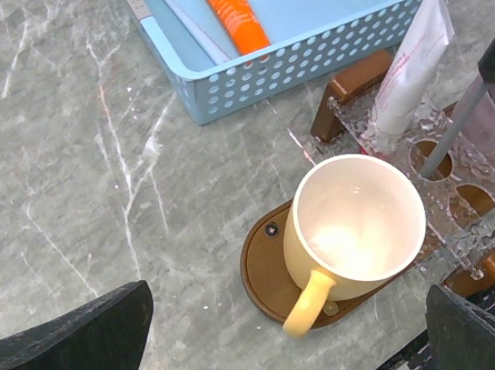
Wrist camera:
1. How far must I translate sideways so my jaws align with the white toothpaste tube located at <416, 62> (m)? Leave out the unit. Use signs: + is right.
+0.073
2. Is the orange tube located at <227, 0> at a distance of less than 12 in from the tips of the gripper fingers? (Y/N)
N
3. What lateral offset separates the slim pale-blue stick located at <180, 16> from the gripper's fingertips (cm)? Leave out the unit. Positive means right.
-11.8
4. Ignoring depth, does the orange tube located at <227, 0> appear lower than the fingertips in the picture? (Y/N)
N
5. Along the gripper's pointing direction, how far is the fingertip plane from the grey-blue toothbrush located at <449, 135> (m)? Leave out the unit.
0.187
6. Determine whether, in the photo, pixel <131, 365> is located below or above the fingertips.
below
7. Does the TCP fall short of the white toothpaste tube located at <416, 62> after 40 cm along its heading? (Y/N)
N
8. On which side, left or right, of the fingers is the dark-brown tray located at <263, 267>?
left
